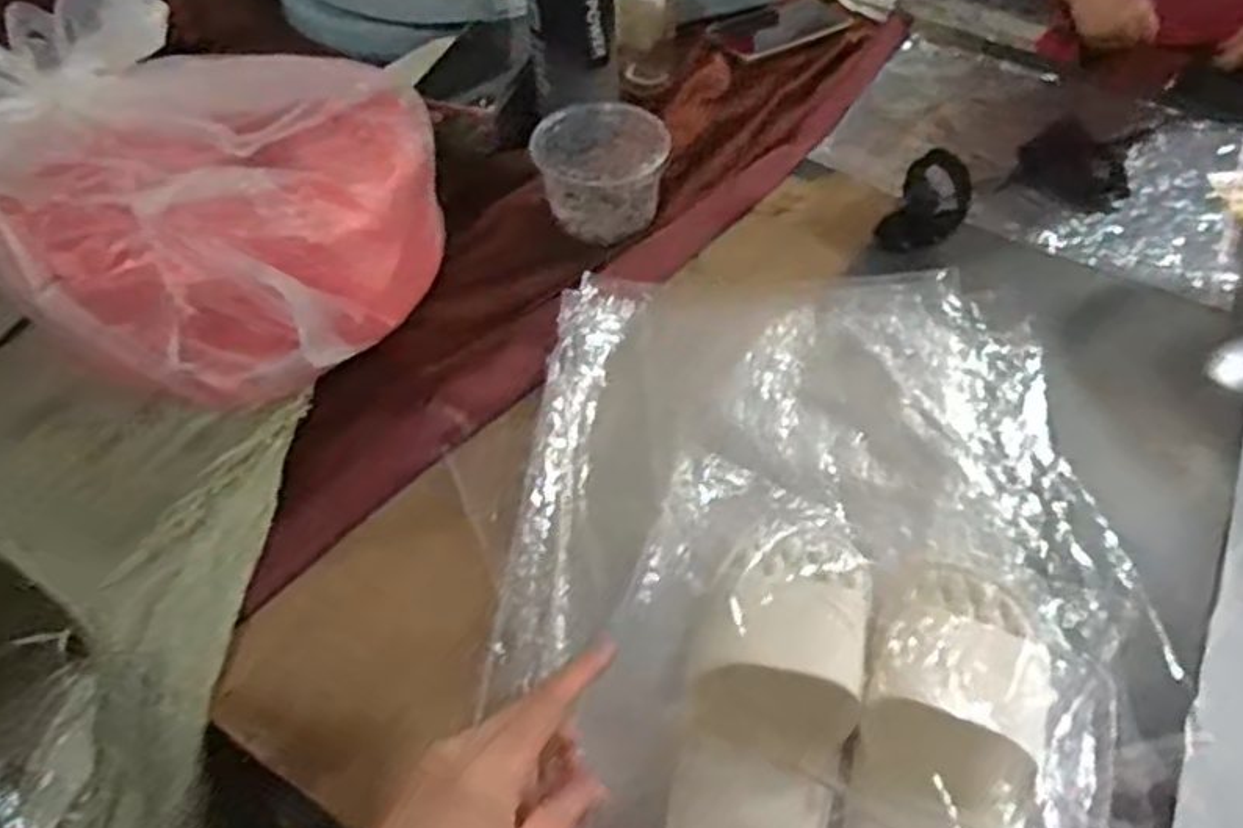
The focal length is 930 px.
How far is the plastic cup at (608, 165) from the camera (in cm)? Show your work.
Opposite edges: (600, 102), (600, 246)
Physical size ≈ 12.4 cm
Size in the image = 246 - 102 = 144 px
Distance = focal length * physical size / size in the image = 930 * 12.4 / 144 = 80.1 cm
